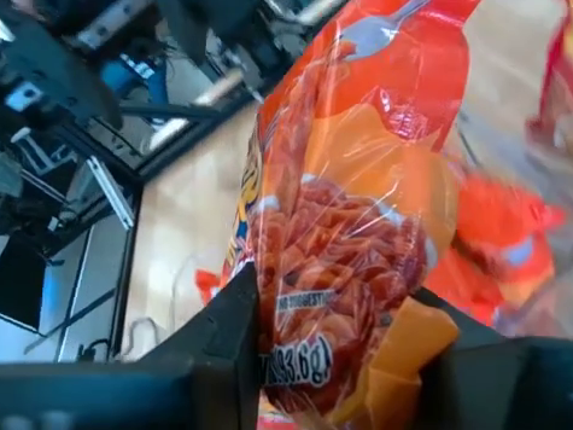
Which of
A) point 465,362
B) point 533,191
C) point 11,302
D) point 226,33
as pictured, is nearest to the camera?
point 465,362

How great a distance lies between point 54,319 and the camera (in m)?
2.663

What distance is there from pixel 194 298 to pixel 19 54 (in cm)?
33.0

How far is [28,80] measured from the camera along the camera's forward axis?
21.3 cm

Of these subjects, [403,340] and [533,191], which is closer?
[403,340]

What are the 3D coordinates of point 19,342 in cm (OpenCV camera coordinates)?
(-187.5, 89.6, 262.0)

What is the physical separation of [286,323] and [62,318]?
10.024 ft

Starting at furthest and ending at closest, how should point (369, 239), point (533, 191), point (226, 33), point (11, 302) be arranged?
point (11, 302), point (226, 33), point (533, 191), point (369, 239)

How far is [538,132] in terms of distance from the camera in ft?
1.109

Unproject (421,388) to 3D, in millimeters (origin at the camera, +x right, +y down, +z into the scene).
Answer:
(22, 28, 64)

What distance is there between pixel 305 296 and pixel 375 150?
3.3cm

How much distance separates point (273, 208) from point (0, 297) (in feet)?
10.441

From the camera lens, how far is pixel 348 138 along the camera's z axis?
3.33 inches

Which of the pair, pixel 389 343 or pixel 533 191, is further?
pixel 533 191

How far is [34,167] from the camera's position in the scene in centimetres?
341.9

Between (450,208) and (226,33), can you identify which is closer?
(450,208)

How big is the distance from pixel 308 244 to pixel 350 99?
34 millimetres

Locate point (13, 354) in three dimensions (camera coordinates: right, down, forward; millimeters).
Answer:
(-1920, 982, 2620)

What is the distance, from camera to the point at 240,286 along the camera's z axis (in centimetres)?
8.6

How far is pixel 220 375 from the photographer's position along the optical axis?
4.5 cm

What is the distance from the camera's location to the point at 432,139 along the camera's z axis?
85 millimetres

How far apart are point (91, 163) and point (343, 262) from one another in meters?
0.746

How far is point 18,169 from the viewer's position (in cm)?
340.2
